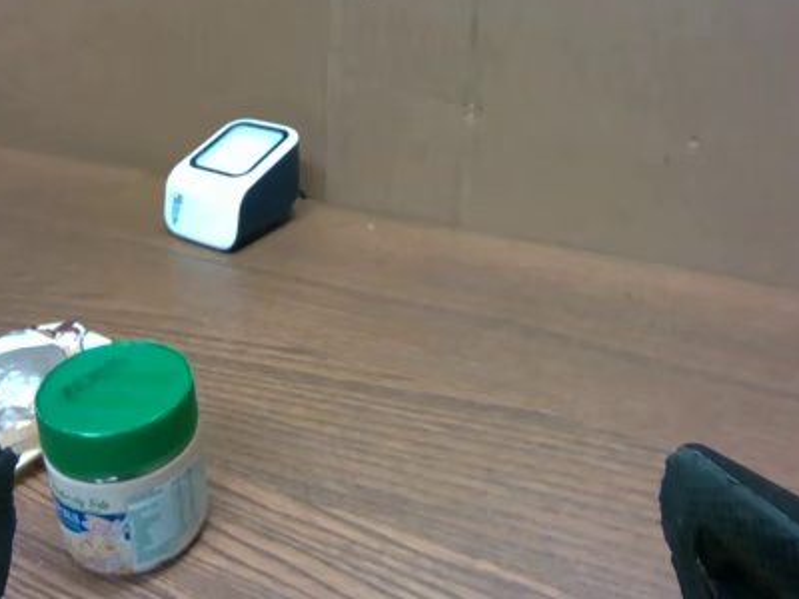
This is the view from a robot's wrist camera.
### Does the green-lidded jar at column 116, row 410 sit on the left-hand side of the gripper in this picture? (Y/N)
Y.

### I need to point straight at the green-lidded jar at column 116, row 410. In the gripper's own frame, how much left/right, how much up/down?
0.098 m to the left, then 0.103 m down.

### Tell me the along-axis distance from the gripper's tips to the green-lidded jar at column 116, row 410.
Around 0.138 m.

